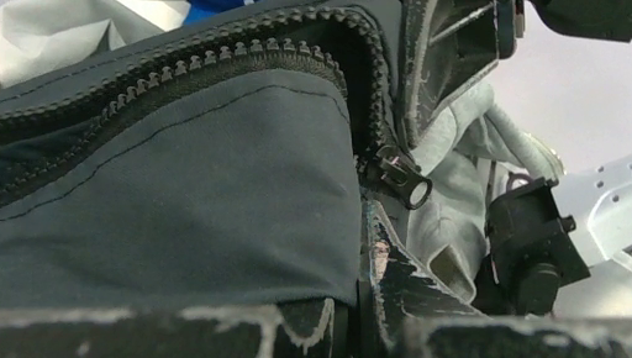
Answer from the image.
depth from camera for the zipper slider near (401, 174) 156 mm
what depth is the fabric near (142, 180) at 105 mm
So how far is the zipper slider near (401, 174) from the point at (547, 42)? 589 mm
